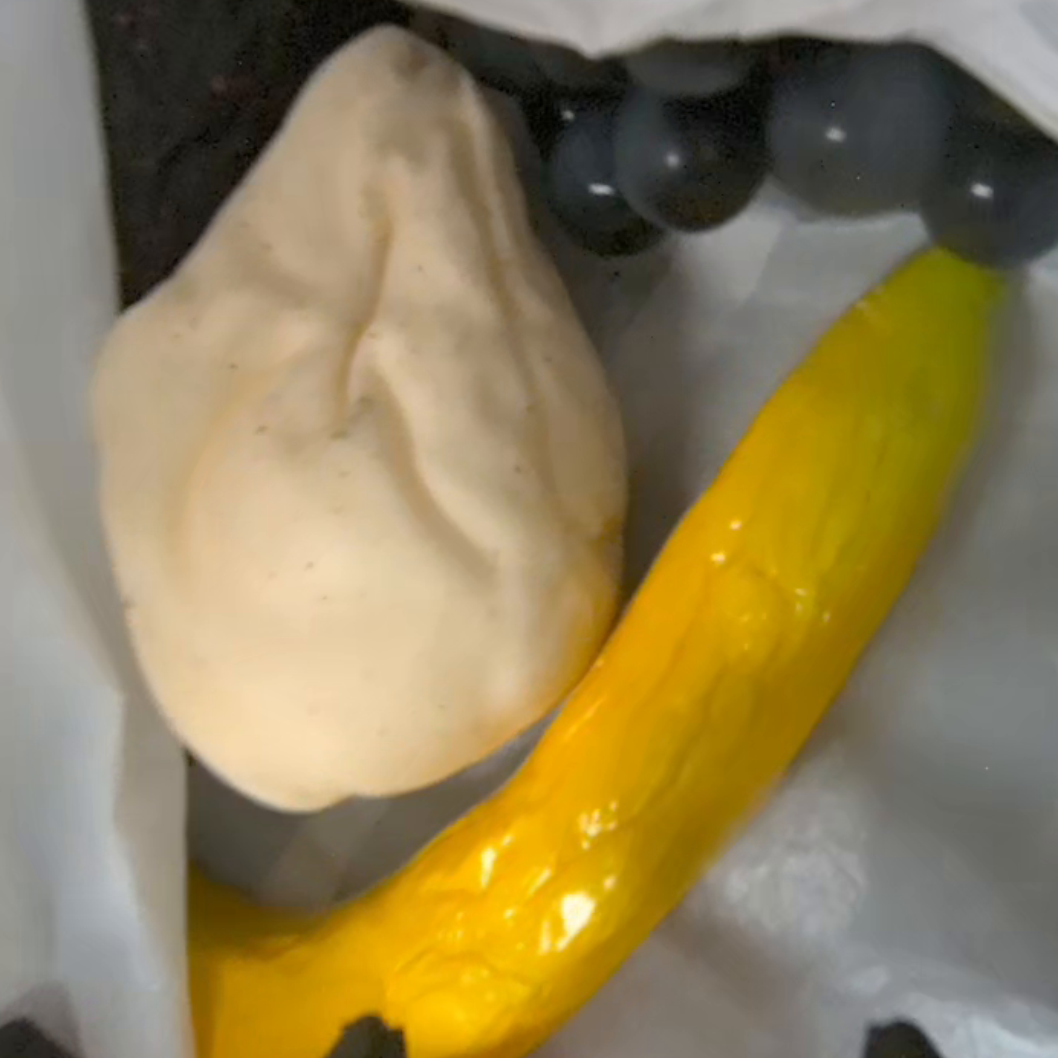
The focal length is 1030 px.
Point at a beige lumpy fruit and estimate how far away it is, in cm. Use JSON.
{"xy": [356, 412], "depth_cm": 12.0}
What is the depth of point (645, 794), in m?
0.126
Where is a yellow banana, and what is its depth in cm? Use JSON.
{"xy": [479, 947], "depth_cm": 13.4}
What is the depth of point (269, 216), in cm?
12.5
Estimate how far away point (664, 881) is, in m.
0.128
